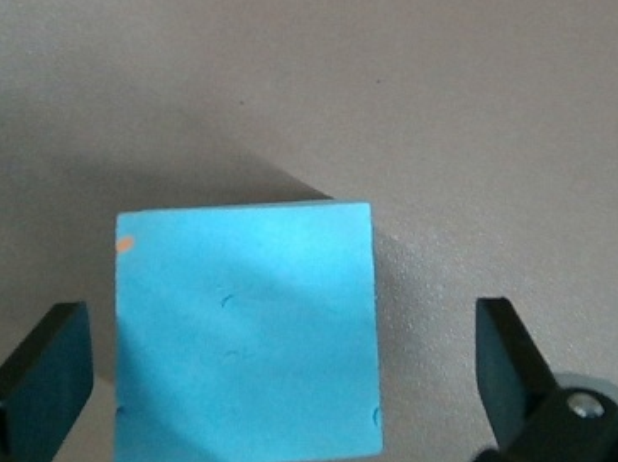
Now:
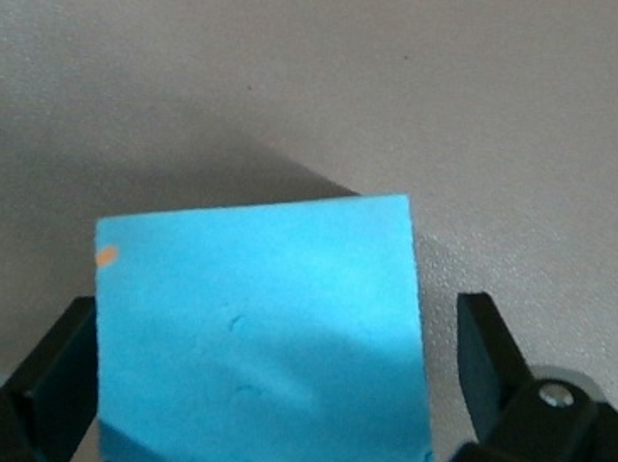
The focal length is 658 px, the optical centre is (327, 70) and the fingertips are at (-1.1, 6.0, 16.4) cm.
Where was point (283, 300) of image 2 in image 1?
[266, 284]
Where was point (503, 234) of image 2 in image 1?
[454, 236]
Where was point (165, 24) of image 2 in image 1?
[170, 43]
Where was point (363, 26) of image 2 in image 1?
[342, 51]
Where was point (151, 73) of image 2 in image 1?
[157, 86]
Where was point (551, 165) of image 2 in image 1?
[498, 178]
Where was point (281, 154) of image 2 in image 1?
[267, 161]
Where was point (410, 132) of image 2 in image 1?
[378, 146]
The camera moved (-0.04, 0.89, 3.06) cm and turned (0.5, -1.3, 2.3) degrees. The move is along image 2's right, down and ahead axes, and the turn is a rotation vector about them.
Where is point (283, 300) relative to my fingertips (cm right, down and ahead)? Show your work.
In image 1: (266, 284)
Lens distortion: small
Without the rotation = (266, 284) rotated by (-0.5, 1.3, -2.3) degrees = (290, 292)
Parallax in y = 292 - 300 = -8 px, too small to triangulate
Estimated depth: about 12.6 cm
Right of the camera = (x - centre x) * depth / focal length = (283 - 327) * 12.6 / 658 = -0.8 cm
Down from the camera = (y - centre y) * depth / focal length = (300 - 70) * 12.6 / 658 = 4.4 cm
From the fingertips = (right, down, depth) - fingertips = (-0.8, 4.4, 12.6) - (-1.1, 6.0, 16.4) = (0.3, -1.6, -3.8) cm
Between the fingers? no
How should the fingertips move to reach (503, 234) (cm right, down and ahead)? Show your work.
In image 1: (454, 236)
Lens distortion: small
Without the rotation = (454, 236) rotated by (-0.5, 1.3, -2.3) degrees = (477, 237)
Parallax in x = 477 - 503 = -26 px
Pixels from centre = 477 - 327 = 150 px
Depth = (focal length * move right - pixels from centre * move ahead) / parallax = (658 * (-0.04) - 150 * 3.06) / (-26) = (-26.32 - 459) / (-26) = -485.32 / (-26) = 18.7 cm
Right of the camera = (x - centre x) * depth / focal length = (503 - 327) * 18.7 / 658 = 5.0 cm
Down from the camera = (y - centre y) * depth / focal length = (234 - 70) * 18.7 / 658 = 4.7 cm
From the fingertips = (right, down, depth) - fingertips = (5.0, 4.7, 18.7) - (-1.1, 6.0, 16.4) = (6.1, -1.3, 2.3) cm
Between the fingers? no
